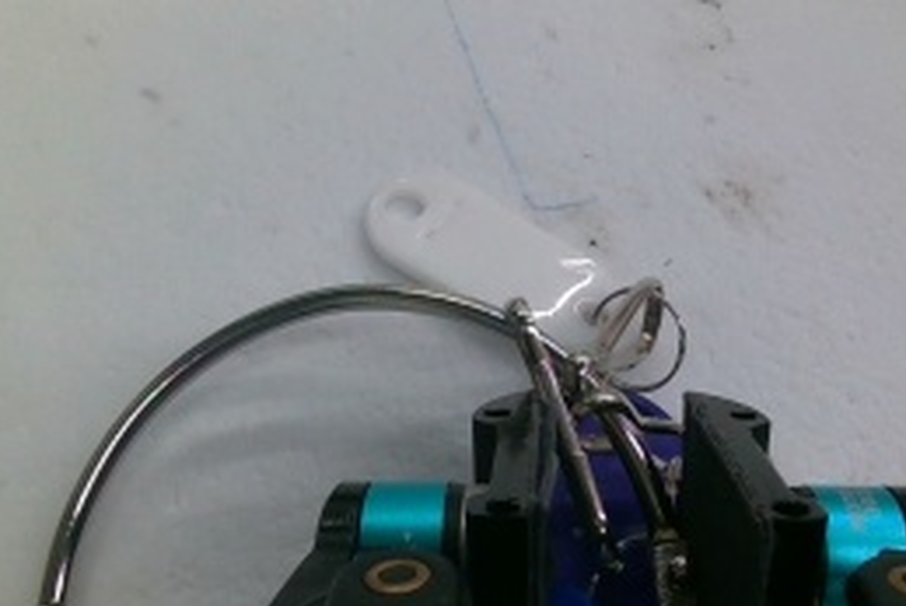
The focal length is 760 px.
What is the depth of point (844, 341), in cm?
14.8
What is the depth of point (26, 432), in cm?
11.5
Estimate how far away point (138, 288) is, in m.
0.127
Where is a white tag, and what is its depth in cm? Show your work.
Pixel: (477, 246)
Endpoints: (371, 195), (581, 307)
Size in the image = √((581 - 371)² + (307 - 195)²) = 238 px
Physical size ≈ 4.4 cm
Distance from the camera = focal length · physical size / size in the image = 760 · 4.4 / 238 = 14.1 cm
